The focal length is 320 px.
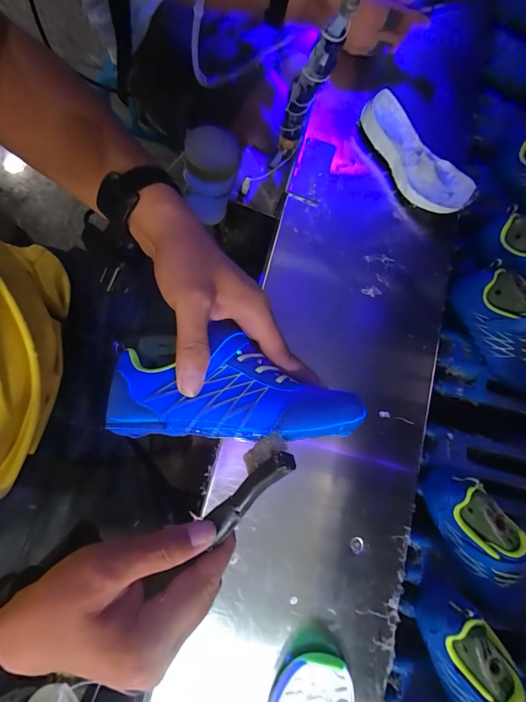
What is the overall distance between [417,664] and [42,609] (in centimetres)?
44.2

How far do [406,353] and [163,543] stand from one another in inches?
14.05

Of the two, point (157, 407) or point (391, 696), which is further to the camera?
point (391, 696)

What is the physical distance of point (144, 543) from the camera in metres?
0.19

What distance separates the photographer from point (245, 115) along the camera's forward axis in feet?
1.72

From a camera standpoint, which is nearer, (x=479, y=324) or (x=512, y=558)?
(x=512, y=558)

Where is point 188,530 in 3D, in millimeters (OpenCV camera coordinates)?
(-47, 114, 207)

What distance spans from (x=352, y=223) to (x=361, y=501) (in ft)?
1.12

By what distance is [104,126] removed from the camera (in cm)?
25.2

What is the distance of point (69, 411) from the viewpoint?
1.295 ft

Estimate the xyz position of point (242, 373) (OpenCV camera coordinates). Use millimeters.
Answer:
(-14, 16, 234)

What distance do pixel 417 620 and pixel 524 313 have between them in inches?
15.64

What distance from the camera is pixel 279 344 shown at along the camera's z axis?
0.821 feet

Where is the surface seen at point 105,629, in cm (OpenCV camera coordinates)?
(-8.4, 14.9, 17.4)

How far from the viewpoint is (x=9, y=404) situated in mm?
296

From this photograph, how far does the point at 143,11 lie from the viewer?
0.46m

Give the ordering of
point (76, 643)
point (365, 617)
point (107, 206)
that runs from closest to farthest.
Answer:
point (76, 643), point (107, 206), point (365, 617)

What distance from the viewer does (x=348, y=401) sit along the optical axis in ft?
0.78

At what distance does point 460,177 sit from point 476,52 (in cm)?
36.0

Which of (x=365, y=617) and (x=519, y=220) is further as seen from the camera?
(x=519, y=220)

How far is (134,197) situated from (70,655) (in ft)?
0.94

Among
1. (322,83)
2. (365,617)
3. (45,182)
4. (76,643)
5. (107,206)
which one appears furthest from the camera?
(45,182)

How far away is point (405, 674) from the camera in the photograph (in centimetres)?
38.3
